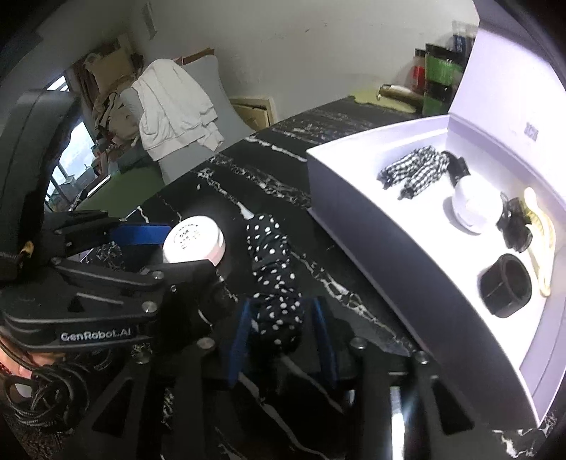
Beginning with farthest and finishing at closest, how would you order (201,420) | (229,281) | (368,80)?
(368,80) → (229,281) → (201,420)

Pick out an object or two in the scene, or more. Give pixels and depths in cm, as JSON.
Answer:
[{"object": "round jar", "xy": [194, 240], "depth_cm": 15.3}]

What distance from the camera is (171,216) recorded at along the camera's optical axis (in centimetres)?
21.6

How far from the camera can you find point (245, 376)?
4.37 inches

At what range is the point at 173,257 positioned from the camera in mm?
149

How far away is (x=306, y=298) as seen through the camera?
0.137 metres

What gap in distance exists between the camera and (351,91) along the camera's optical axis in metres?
0.487

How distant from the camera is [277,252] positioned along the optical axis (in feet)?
0.469

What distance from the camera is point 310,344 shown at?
0.118 m

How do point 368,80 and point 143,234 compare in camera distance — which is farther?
point 368,80

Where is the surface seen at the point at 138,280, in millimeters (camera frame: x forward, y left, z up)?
(91, 72, -18)

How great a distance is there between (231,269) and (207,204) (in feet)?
0.293

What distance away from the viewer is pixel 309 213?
7.16 inches

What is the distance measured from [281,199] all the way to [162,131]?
73.2 cm

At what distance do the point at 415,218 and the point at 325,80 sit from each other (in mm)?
604

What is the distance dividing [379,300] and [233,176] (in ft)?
0.653

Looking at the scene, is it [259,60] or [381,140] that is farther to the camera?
[259,60]

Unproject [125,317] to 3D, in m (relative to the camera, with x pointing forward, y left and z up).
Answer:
(0.069, 0.064, -0.030)
